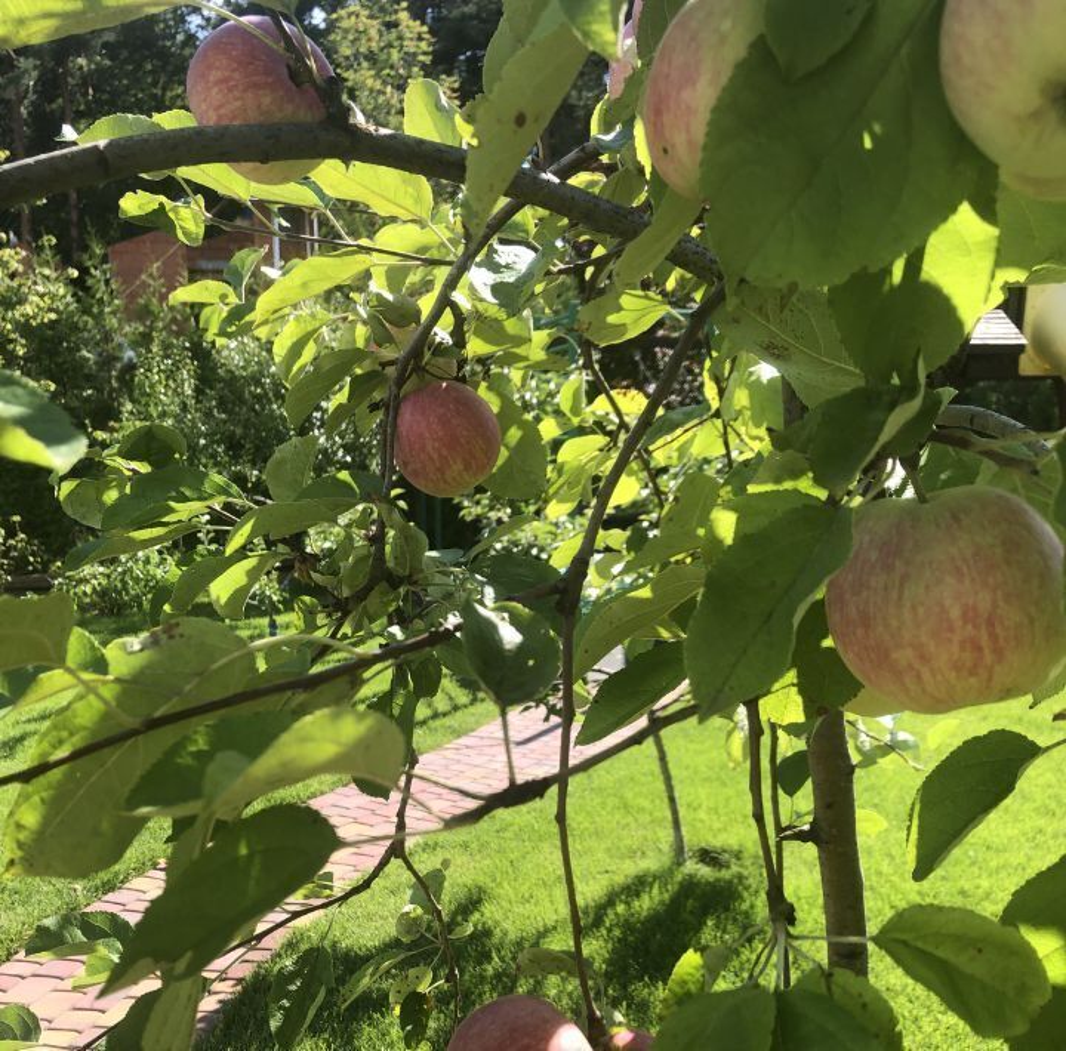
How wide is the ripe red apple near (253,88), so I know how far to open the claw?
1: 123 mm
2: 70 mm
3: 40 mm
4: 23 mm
2
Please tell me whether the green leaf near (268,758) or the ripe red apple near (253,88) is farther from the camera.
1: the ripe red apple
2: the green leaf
1
